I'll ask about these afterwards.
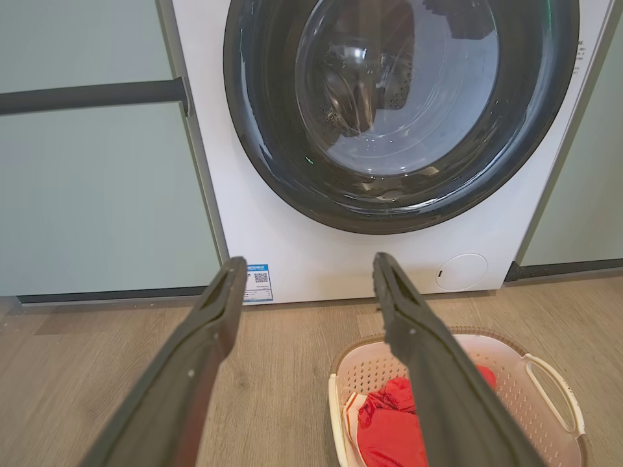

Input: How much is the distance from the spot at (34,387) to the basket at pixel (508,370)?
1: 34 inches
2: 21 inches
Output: 1
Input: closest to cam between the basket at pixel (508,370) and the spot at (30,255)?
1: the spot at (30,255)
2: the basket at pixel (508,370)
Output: 2
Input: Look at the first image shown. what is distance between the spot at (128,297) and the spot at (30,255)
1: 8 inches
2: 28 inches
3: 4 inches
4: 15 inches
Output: 1
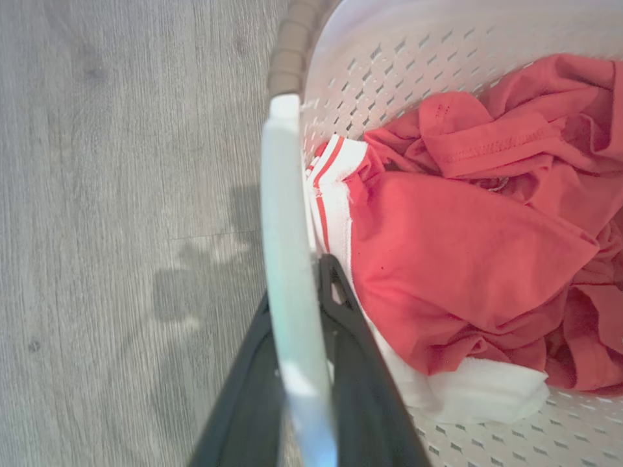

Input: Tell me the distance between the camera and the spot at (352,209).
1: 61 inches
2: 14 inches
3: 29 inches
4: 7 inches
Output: 4
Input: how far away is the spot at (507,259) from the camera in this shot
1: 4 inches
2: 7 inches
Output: 2
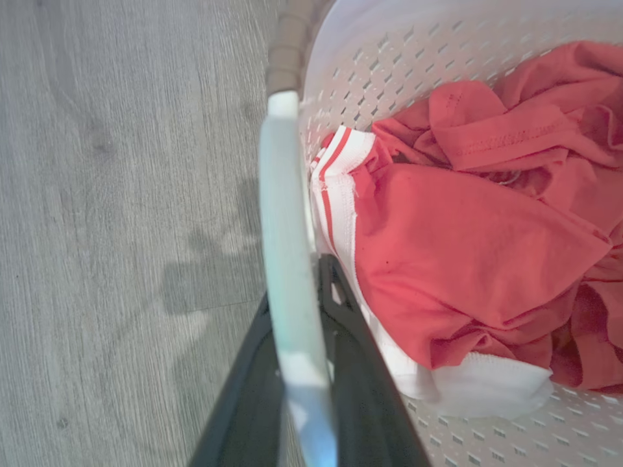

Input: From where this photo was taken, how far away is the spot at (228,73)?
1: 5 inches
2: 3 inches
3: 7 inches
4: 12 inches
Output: 4
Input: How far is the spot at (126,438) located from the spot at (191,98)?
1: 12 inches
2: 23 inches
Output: 1
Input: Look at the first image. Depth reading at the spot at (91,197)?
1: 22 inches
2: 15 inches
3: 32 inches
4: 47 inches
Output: 1
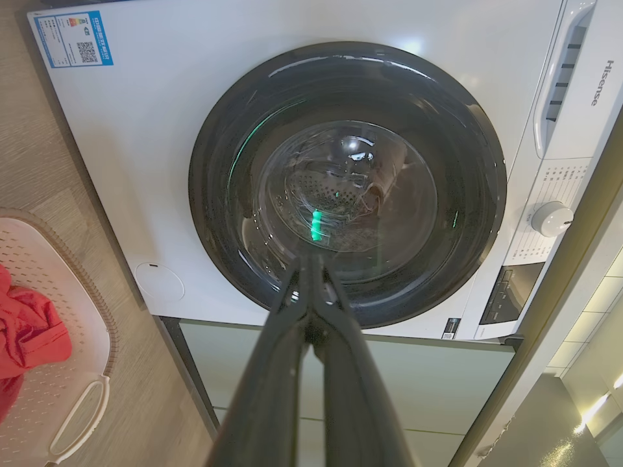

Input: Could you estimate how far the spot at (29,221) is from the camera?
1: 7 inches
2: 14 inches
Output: 2
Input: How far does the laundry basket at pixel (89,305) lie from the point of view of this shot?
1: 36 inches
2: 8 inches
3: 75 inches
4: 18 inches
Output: 4
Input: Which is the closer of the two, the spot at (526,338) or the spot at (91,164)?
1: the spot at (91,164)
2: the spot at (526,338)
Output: 1
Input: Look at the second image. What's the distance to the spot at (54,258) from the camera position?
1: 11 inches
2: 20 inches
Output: 1
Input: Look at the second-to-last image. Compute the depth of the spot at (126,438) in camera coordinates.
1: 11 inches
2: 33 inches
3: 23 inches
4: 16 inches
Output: 1
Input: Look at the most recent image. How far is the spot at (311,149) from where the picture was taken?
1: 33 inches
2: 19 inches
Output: 2
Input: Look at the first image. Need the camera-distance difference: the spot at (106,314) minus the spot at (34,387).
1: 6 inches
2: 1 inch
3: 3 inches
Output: 1
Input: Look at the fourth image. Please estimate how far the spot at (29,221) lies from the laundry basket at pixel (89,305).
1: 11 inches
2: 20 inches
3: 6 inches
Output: 3
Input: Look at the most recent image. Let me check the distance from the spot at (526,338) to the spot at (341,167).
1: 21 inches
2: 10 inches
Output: 1
